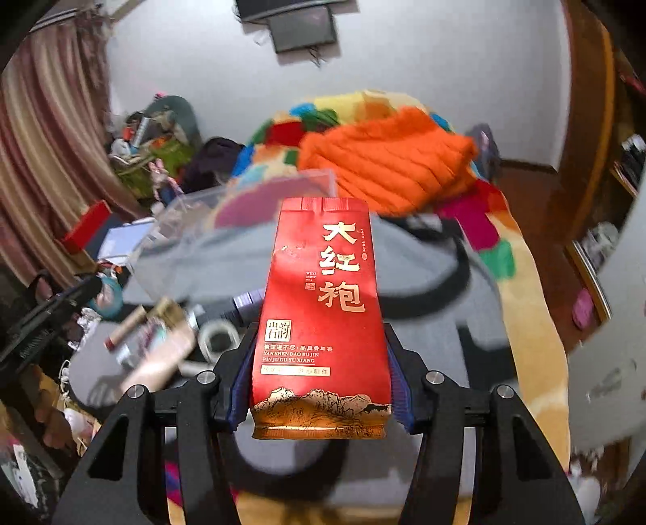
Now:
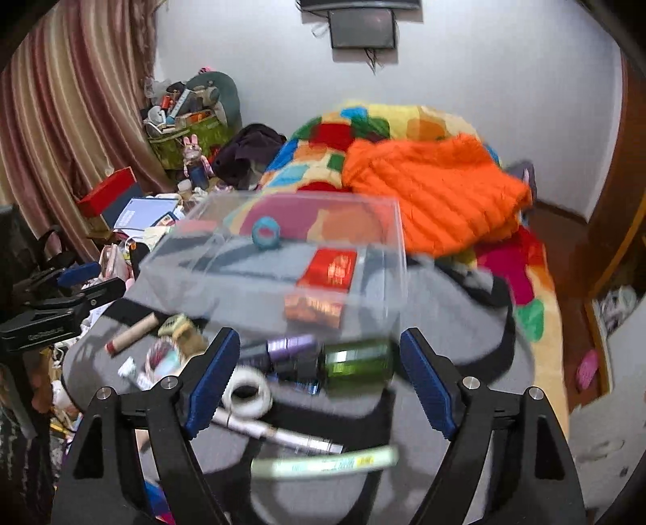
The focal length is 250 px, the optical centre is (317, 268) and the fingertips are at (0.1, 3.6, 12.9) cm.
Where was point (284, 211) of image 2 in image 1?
[248, 206]
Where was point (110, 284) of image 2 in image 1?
[88, 283]
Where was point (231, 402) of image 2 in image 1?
[209, 355]
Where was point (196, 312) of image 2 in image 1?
[179, 297]
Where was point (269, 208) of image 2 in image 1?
[235, 206]
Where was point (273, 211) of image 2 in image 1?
[239, 208]
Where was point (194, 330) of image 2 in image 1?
[176, 306]
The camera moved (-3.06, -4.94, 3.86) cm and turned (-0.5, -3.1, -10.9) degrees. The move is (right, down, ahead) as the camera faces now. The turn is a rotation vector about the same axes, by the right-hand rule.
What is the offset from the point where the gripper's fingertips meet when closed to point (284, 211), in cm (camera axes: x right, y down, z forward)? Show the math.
Match in image 1: (248, 206)
Lens distortion: too large to triangulate
Depth ≈ 31.8 cm
Right of the camera ≈ -4.4 cm
Down from the camera ≈ -7.5 cm
Offset = (right, down, depth) − fingertips = (-4.4, -7.5, 31.8) − (0.1, 3.6, 12.9) = (-4.5, -11.1, 18.9) cm
Is that point where the fingertips would close? no
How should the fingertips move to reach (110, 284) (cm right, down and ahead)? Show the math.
Match in image 1: (88, 283)
Lens distortion: too large to triangulate
Depth ≈ 15.6 cm
Right of the camera ≈ -17.5 cm
Down from the camera ≈ 1.4 cm
Offset = (right, down, depth) − fingertips = (-17.5, 1.4, 15.6) − (0.1, 3.6, 12.9) = (-17.6, -2.2, 2.7) cm
Is that point where the fingertips would close? no
